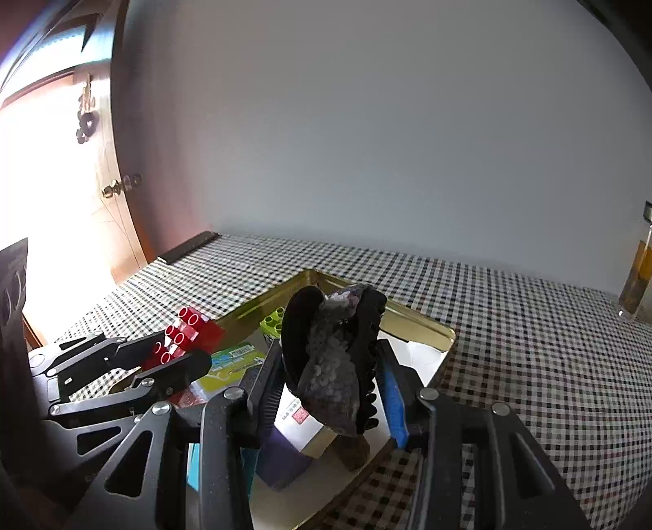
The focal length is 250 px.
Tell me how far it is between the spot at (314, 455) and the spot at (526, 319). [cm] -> 31.0
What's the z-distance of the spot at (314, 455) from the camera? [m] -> 0.136
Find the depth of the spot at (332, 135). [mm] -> 387
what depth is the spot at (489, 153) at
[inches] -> 11.3
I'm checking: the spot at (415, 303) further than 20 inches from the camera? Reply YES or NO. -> NO
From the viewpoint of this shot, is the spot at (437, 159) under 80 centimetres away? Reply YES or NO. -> YES
